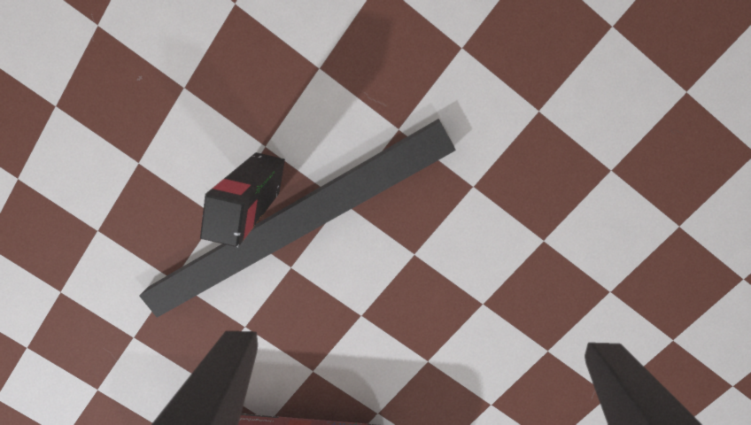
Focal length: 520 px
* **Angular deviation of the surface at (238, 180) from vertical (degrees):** 0 deg
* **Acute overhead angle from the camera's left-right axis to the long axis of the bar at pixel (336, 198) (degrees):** 31 deg
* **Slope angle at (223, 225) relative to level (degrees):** 0 deg
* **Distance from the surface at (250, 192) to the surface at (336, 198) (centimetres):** 6 cm
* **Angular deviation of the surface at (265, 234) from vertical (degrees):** 90 deg
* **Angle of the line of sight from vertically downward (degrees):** 20 deg
